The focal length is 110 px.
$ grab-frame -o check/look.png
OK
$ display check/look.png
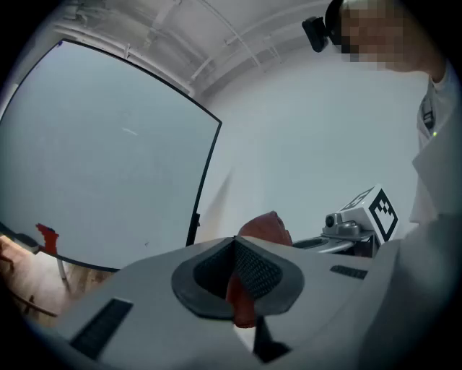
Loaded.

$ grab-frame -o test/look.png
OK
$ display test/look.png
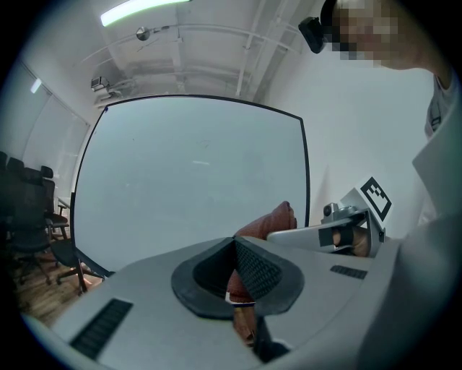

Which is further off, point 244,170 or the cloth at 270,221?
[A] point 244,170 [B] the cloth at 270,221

[A]

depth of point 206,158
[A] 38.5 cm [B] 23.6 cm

[A]

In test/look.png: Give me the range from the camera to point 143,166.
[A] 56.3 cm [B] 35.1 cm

[B]

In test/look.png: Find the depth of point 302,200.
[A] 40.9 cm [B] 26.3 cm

[A]

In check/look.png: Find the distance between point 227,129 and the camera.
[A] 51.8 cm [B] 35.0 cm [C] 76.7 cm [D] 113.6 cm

[D]

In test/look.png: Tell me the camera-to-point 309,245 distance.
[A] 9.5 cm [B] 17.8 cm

[A]

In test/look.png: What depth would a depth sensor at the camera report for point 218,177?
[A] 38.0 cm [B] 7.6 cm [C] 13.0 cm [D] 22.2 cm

[A]

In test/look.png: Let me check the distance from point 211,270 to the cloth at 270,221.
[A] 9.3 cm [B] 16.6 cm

[A]

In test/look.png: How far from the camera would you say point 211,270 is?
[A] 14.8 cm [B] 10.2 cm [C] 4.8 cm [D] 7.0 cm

[D]

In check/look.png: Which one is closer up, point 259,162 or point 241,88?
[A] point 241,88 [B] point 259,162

[B]

